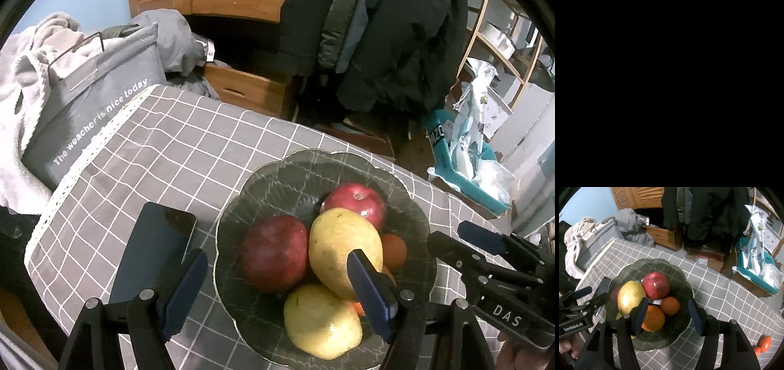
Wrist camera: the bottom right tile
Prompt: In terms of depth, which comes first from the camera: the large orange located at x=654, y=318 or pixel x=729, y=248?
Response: The large orange located at x=654, y=318.

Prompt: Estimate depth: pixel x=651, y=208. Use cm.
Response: 66.8 cm.

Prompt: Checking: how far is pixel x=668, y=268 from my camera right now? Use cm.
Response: 26.1 cm.

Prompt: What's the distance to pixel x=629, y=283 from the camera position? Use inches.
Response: 6.5 in.

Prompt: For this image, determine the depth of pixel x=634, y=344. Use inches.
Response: 6.9 in.

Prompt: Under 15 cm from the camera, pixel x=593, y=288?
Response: No.

